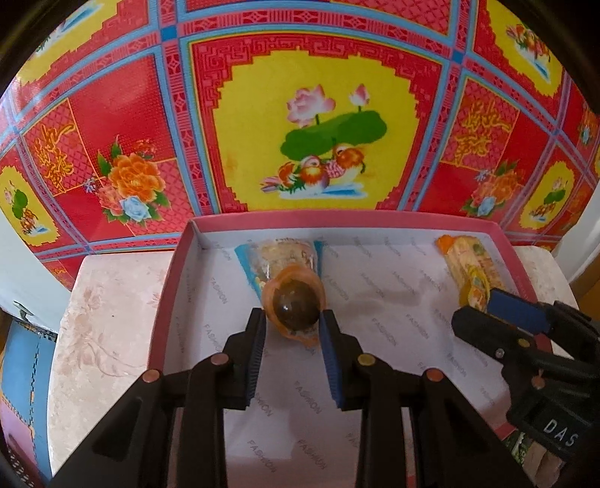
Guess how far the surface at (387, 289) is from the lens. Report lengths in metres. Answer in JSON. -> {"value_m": 0.152}
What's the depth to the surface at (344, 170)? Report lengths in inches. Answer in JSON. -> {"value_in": 5.2}
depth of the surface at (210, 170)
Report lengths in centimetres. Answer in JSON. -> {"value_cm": 12.5}
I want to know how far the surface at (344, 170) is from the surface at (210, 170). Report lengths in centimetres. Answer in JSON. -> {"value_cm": 8.1}
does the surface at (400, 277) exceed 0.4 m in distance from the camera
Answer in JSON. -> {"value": false}
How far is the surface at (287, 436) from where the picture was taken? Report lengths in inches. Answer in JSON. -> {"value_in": 3.8}
